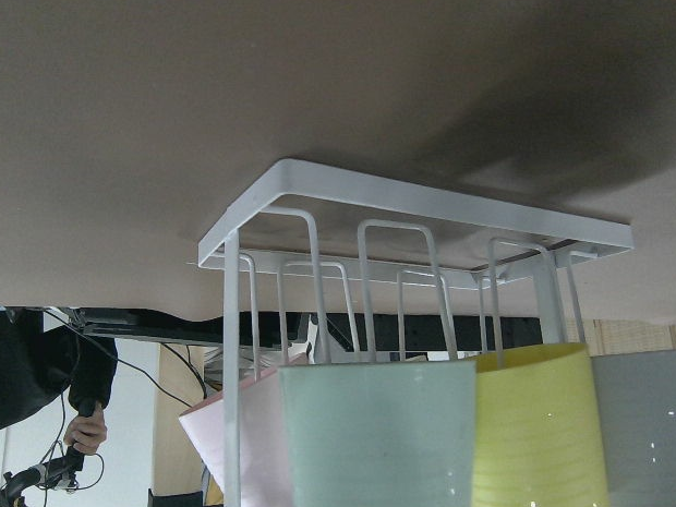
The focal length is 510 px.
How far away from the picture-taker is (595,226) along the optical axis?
286 millimetres

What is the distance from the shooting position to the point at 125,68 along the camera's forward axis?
5.50 inches

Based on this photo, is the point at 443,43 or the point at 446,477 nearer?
the point at 443,43

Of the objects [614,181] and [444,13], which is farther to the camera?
[614,181]

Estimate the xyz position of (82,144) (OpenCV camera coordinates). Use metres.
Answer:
(-0.091, -0.039, 0.182)

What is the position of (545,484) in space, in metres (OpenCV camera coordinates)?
(0.085, 0.094, 0.205)

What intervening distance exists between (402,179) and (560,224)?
0.343ft

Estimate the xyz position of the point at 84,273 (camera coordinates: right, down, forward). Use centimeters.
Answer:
(-18.5, 1.4, 37.1)

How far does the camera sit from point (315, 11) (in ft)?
0.398

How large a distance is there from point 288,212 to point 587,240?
17.0 centimetres

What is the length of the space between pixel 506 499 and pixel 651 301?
0.519 metres

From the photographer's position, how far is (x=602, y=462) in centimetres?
21.7

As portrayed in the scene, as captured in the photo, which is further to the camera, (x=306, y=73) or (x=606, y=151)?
(x=606, y=151)

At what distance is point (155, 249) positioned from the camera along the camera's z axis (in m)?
0.314

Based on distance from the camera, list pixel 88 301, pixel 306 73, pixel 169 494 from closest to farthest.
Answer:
pixel 306 73
pixel 88 301
pixel 169 494

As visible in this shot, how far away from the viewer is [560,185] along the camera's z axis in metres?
0.238

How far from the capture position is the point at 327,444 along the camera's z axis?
16.6 centimetres

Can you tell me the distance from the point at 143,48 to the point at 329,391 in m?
0.114

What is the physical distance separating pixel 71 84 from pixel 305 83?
6.7cm

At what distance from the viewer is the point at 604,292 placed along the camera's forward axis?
0.543 metres

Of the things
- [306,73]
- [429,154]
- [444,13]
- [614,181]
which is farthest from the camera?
[614,181]

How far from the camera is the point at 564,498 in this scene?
205 mm

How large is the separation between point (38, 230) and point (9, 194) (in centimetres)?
5.4
